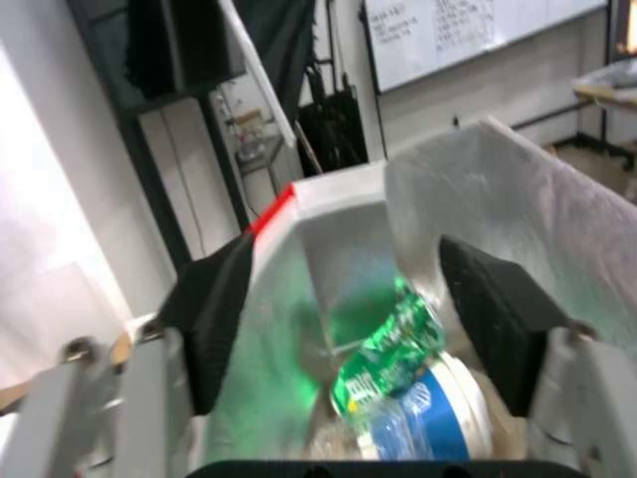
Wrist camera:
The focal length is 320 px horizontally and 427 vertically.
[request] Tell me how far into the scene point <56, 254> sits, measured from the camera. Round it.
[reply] Close to 74 cm.
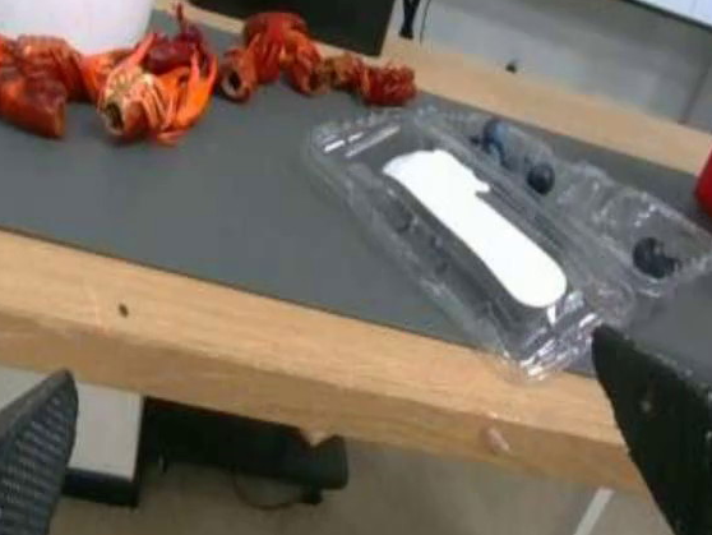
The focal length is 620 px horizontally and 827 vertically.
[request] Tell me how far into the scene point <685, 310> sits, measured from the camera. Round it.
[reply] Close to 43 cm.
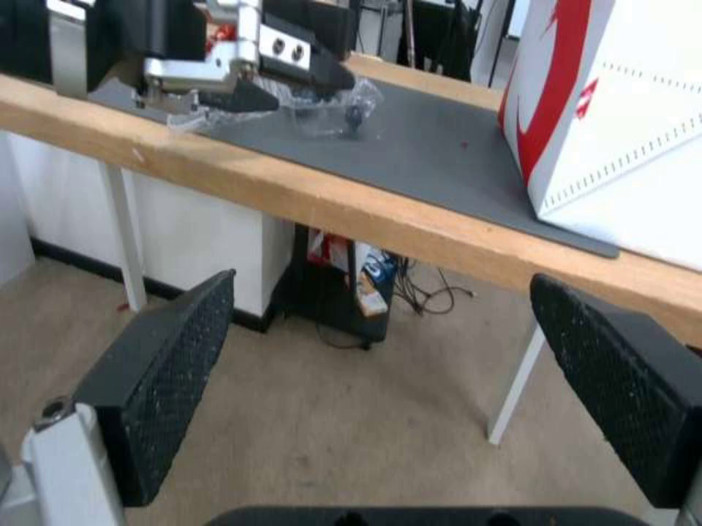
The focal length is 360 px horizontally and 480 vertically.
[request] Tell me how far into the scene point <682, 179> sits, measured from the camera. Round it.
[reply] Close to 26 cm.
